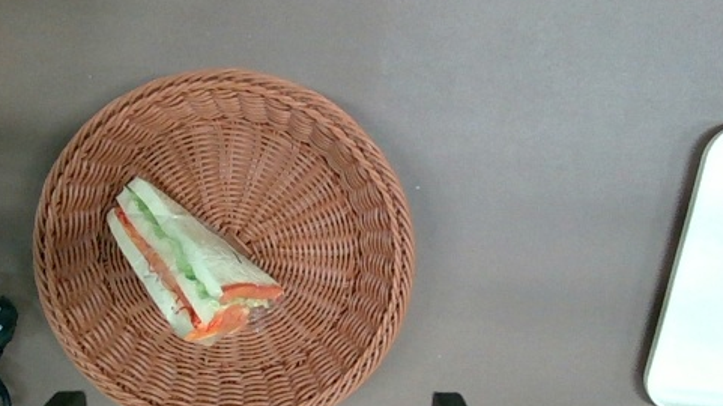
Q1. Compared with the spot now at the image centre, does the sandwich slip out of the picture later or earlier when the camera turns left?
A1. later

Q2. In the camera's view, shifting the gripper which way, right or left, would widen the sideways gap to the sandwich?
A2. right

